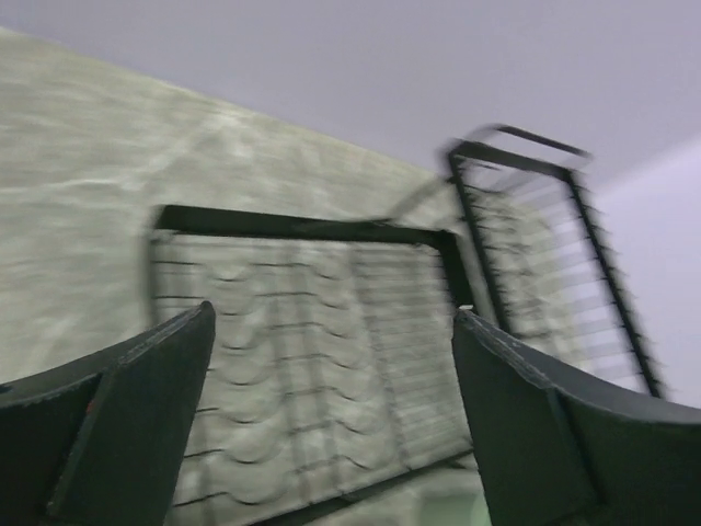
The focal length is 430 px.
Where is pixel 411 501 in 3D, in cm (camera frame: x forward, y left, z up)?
(48.5, -7.1, -26.8)

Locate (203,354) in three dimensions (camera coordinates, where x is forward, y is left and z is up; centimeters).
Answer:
(13.6, 4.6, -2.8)

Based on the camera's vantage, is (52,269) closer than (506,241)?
Yes

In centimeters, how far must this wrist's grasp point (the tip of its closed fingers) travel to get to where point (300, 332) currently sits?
33.0

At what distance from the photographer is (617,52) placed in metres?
0.546

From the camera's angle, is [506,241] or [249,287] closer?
[249,287]

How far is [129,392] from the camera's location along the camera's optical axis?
91mm

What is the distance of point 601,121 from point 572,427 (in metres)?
0.744

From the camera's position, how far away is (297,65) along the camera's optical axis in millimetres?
517

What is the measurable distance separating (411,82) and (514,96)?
0.159 metres

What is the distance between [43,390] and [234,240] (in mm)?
407

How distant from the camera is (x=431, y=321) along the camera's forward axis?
60.4cm

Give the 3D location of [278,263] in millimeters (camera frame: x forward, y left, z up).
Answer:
(490, 80, 3)

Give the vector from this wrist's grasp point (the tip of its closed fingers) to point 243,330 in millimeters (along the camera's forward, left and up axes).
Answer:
(287, 101, -48)

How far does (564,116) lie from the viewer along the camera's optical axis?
0.653 meters

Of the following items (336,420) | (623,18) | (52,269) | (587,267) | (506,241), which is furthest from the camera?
(587,267)

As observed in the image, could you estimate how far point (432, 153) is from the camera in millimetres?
704

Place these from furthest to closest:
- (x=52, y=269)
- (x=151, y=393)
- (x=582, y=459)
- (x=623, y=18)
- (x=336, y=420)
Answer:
(x=623, y=18) → (x=336, y=420) → (x=52, y=269) → (x=151, y=393) → (x=582, y=459)

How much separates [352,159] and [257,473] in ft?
1.444

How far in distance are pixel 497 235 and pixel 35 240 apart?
27.19 inches

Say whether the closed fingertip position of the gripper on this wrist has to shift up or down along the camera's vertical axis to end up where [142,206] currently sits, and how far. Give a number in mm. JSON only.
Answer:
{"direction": "up", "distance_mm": 79}

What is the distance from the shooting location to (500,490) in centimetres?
10.4

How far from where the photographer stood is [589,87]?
599 mm

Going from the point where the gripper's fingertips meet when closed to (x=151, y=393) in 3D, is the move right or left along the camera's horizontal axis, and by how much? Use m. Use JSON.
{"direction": "left", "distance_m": 0.041}

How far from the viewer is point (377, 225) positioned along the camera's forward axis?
54.2 centimetres

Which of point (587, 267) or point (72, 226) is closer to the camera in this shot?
point (72, 226)

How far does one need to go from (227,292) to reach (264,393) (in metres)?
0.110
